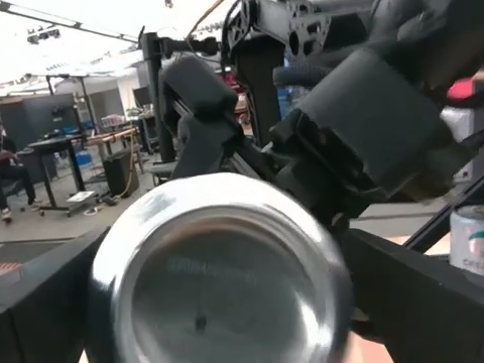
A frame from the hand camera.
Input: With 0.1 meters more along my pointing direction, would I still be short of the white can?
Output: yes
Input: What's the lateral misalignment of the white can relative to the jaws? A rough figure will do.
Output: It comes to 0.30 meters right.
